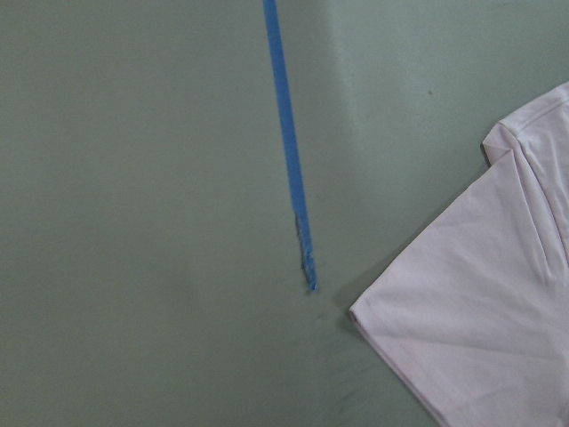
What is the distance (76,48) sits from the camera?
0.289 m

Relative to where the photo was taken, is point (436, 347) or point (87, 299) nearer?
point (87, 299)

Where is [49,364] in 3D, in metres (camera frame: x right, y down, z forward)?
(-0.138, 0.087, 0.242)

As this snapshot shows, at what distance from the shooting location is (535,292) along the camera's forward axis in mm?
308

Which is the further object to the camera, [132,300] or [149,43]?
[149,43]

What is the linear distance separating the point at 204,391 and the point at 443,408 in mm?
159

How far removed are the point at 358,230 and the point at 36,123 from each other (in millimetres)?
230

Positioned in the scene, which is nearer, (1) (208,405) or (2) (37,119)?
(1) (208,405)

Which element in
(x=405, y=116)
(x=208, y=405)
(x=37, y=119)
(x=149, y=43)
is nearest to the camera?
(x=208, y=405)

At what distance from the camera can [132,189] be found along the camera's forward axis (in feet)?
0.898

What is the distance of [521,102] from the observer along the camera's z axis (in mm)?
345

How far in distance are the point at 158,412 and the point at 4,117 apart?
21.3 cm

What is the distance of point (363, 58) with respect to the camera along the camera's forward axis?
12.87 inches

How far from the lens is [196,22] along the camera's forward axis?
1.014ft

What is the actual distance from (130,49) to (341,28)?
162 millimetres

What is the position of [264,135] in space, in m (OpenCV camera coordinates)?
(-0.015, -0.058, 0.298)

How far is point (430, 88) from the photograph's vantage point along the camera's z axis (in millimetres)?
332

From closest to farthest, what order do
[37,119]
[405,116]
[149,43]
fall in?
[37,119] < [149,43] < [405,116]

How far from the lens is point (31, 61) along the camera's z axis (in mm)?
281

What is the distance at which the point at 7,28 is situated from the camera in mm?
283

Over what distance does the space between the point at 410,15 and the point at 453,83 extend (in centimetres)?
6.8

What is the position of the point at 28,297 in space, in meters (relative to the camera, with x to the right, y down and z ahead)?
(-0.154, 0.049, 0.248)

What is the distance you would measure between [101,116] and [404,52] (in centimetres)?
23.8
